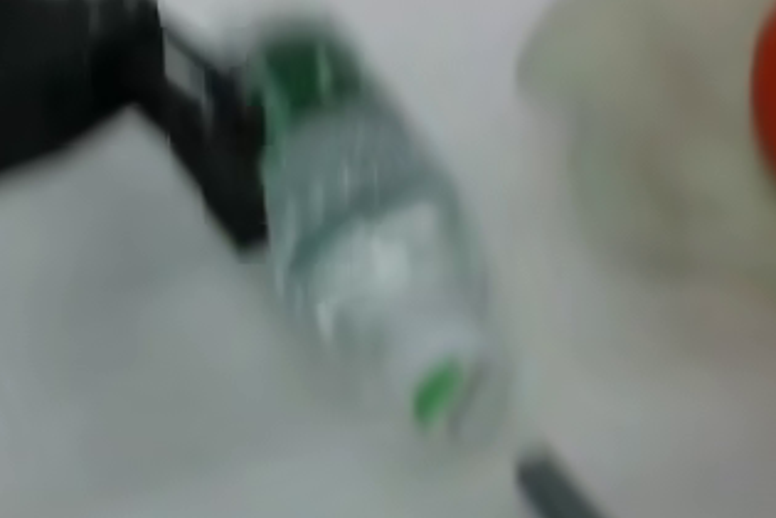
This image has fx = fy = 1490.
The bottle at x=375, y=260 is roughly 6 cm across.
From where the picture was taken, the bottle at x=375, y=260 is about 39 cm away.
